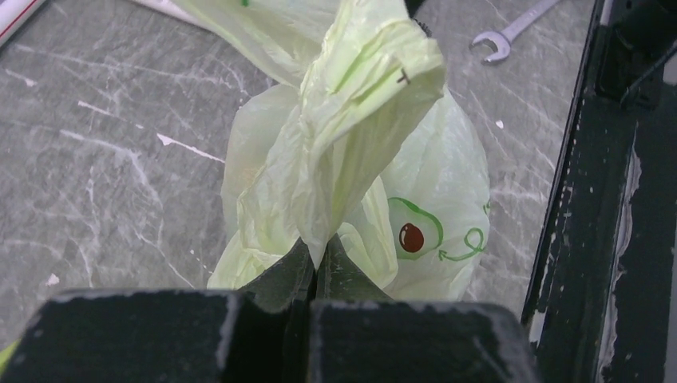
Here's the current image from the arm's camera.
Please tell me the depth of pixel (601, 366) as seen from the camera. Roughly is fine. 31 cm
I want to know how far pixel (44, 70) is from the camera. Roughly is fine. 42 cm
What's the straight distance from pixel (642, 351) over to pixel (506, 230)? Roughly is fine. 16 cm
